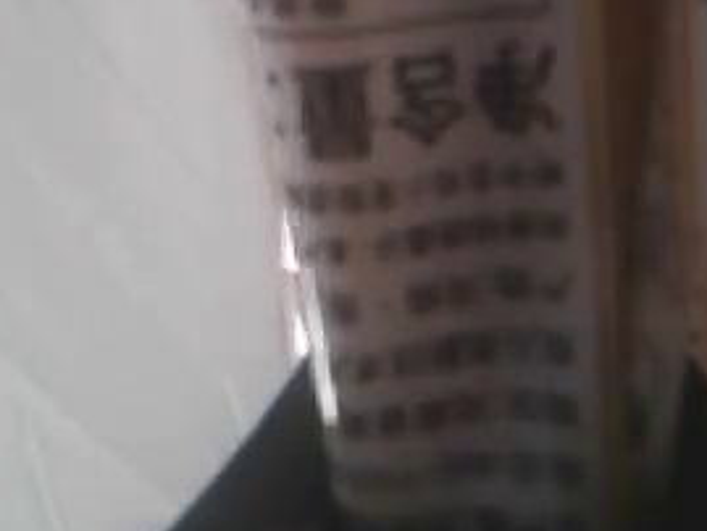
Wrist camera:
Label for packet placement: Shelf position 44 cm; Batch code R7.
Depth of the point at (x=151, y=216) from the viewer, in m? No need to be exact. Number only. 0.64
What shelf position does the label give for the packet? The label gives a shelf position of 44 cm.
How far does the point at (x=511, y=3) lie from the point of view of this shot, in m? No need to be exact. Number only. 0.07
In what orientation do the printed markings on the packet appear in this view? The printed markings appear upside down.
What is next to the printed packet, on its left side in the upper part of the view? A plain white surface is next to the packet on its left.
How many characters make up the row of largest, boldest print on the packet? Three characters.
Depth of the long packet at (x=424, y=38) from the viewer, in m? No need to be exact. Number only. 0.07
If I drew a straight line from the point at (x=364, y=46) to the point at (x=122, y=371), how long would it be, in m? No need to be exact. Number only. 0.61
